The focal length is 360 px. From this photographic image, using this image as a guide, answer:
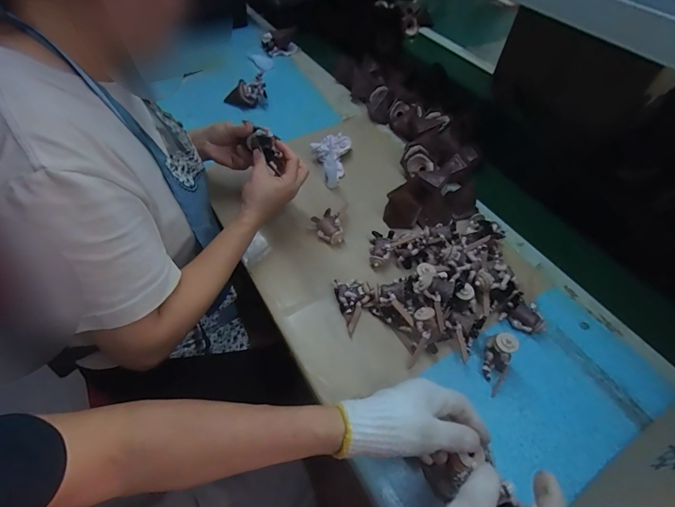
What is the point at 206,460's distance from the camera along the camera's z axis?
0.33m

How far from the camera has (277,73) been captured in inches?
36.69

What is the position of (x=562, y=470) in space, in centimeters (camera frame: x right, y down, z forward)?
(26.1, 25.1, 41.6)

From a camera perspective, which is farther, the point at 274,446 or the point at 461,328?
the point at 461,328

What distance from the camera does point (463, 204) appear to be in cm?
64.9

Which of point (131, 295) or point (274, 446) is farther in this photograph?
point (131, 295)

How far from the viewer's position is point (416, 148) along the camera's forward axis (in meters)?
0.69

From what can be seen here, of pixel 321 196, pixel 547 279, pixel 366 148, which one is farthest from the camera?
pixel 366 148

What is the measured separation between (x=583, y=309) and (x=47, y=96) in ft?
2.35

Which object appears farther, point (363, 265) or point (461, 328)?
point (363, 265)

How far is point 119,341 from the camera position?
413 mm

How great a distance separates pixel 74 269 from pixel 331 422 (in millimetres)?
294

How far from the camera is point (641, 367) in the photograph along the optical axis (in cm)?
49.5

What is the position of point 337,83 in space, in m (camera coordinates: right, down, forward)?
(-0.001, -0.439, 0.930)

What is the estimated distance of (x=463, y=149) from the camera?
0.73 meters

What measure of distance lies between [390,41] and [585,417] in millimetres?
1113

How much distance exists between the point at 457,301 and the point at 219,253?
342mm

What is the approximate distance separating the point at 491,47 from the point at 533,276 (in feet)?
2.84

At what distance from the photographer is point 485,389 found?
1.556ft

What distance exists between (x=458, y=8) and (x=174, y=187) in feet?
4.69

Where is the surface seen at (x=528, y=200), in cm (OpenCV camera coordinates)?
(37.5, -10.4, 70.7)

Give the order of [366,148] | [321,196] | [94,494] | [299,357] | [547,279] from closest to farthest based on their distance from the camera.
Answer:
1. [94,494]
2. [299,357]
3. [547,279]
4. [321,196]
5. [366,148]

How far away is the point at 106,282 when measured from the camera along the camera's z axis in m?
0.37
